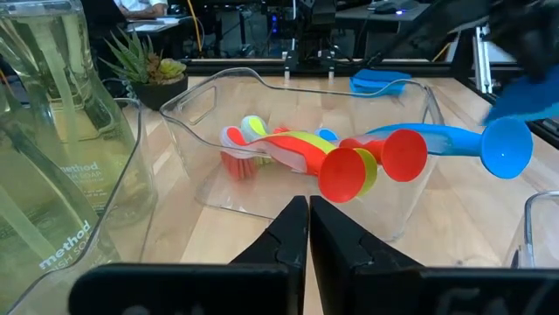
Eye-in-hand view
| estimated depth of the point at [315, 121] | 48.6 centimeters. |
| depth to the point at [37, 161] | 16.6 centimeters. |
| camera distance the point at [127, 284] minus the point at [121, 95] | -48.3 centimeters. |
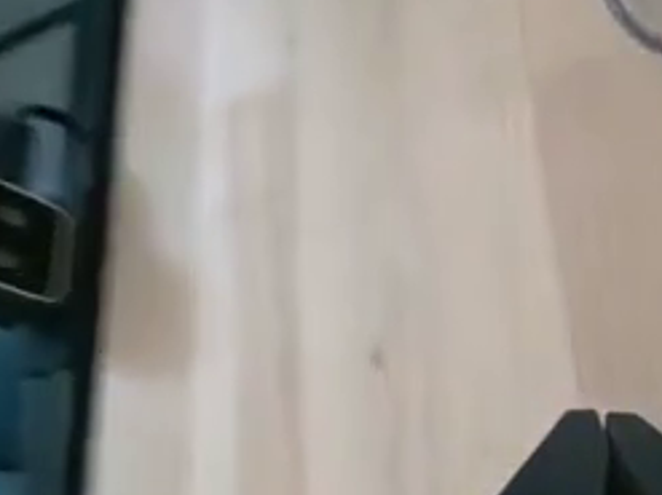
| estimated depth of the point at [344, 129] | 32.8 centimeters. |
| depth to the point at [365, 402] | 27.5 centimeters. |
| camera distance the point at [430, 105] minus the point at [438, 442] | 5.5 centimeters. |
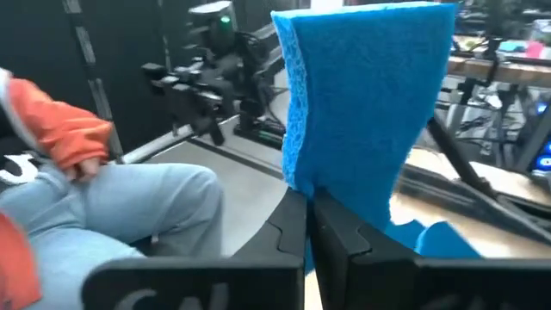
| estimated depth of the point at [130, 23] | 183.2 centimeters. |
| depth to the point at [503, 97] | 241.5 centimeters. |
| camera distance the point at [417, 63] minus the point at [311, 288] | -23.3 centimeters. |
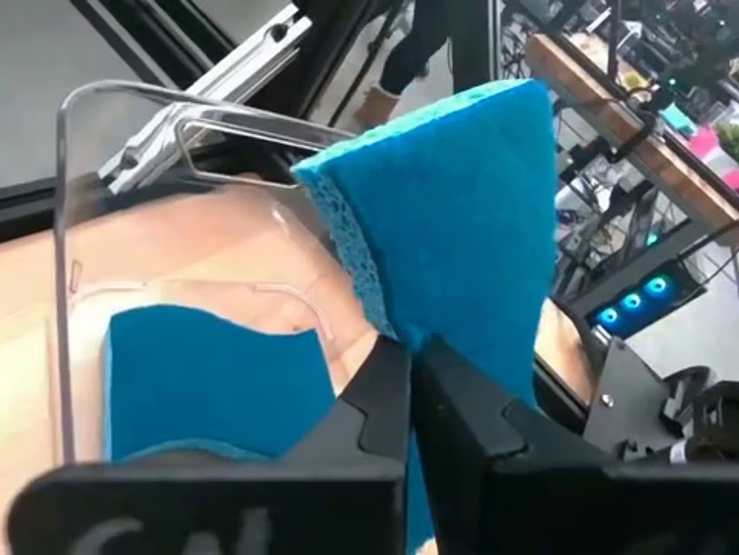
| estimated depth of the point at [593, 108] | 134.8 centimeters. |
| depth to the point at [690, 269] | 214.1 centimeters. |
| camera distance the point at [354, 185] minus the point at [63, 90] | -133.5 centimeters. |
